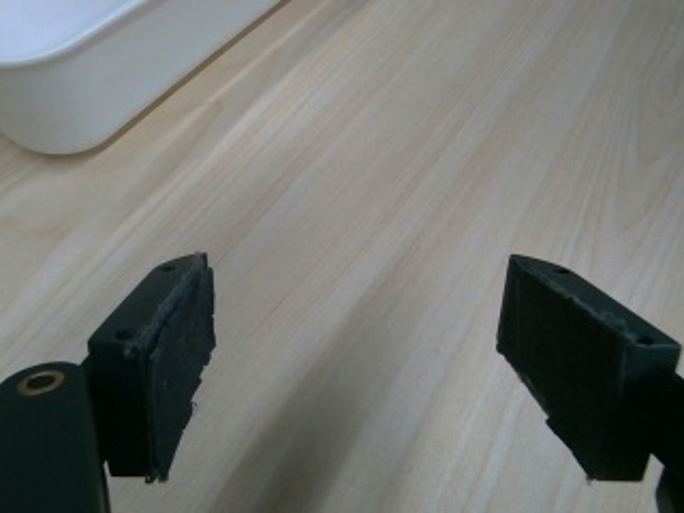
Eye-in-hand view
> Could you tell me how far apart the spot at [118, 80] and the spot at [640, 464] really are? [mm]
173
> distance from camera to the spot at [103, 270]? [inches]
6.0
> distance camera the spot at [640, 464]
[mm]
74
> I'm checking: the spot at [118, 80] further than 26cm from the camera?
no
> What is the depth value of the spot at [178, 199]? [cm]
17.0
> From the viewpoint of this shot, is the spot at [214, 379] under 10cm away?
no
